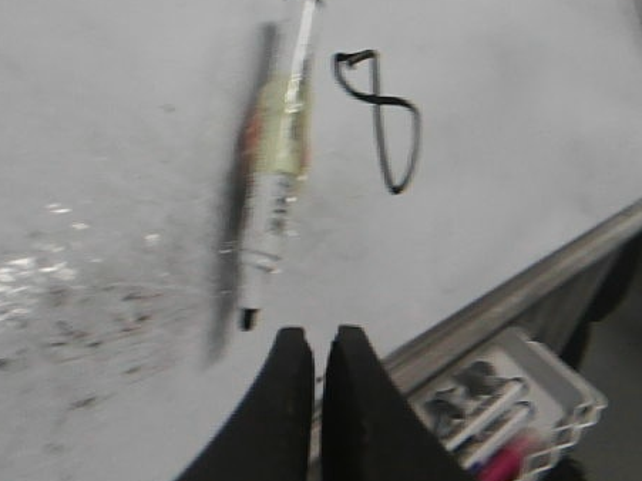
The camera sees the spot at pixel x=484, y=293 at a depth of fifteen inches.
The direct distance between the spot at pixel x=484, y=293 and the spot at pixel x=535, y=7 works out to eight inches.
Seen from the camera, the spot at pixel x=476, y=232 lies at a depth of fifteen inches.
Measured from the camera, the spot at pixel x=252, y=411 is three inches away.
